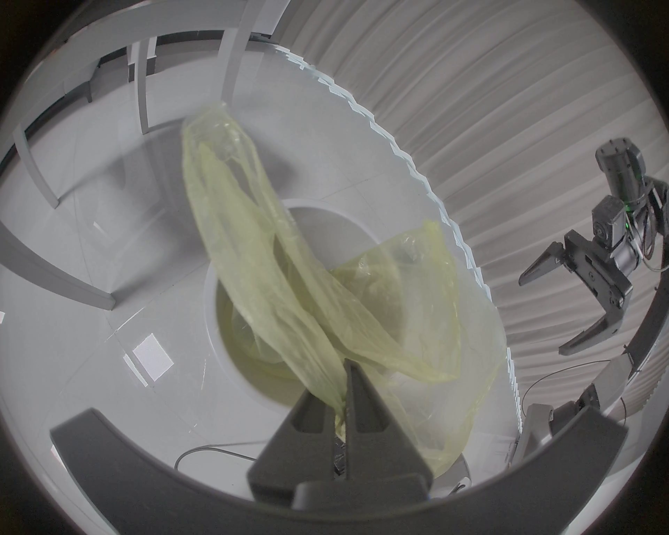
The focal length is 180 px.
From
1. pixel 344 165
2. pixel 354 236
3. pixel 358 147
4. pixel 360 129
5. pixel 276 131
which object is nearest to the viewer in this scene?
pixel 354 236

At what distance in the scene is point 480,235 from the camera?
3.307 feet

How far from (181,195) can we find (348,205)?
49.6 centimetres

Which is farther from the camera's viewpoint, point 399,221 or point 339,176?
point 399,221

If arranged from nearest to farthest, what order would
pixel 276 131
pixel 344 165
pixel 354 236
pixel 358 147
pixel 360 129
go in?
1. pixel 354 236
2. pixel 276 131
3. pixel 344 165
4. pixel 358 147
5. pixel 360 129

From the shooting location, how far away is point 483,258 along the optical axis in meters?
1.06

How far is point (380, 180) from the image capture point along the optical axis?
775 millimetres

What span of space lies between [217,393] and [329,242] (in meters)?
0.35

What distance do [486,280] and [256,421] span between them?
1569 mm

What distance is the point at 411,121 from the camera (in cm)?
89.5

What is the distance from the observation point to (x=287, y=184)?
0.50 meters

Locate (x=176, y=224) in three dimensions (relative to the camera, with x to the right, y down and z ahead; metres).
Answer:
(-0.345, -0.097, 0.311)

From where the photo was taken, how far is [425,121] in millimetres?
842

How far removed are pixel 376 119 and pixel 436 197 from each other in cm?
68.6

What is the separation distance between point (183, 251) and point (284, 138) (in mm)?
516

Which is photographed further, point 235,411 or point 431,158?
point 431,158

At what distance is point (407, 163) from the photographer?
1.06 metres

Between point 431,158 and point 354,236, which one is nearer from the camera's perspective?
point 354,236

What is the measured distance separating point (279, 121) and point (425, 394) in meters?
1.16

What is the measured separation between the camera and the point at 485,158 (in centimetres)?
73.6

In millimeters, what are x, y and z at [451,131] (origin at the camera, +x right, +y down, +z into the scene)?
(694, -805, 782)

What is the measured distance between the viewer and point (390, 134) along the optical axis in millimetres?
1034

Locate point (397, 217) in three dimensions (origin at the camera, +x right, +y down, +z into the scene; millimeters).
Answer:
(275, -219, 742)
